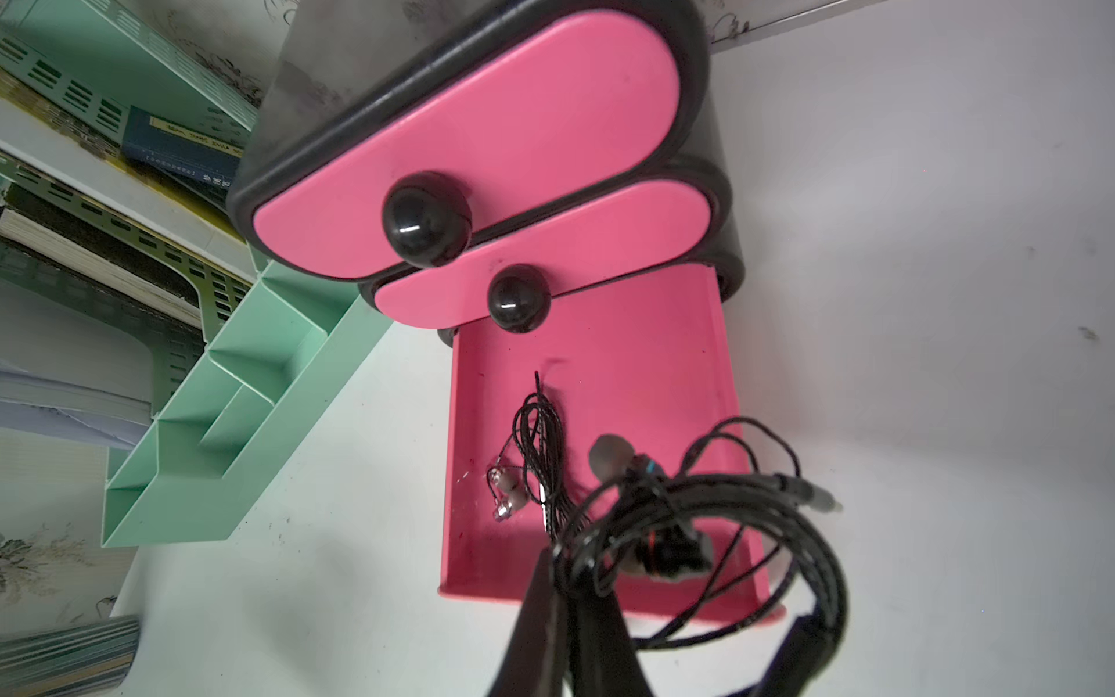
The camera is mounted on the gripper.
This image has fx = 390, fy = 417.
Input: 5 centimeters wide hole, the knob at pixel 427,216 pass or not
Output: yes
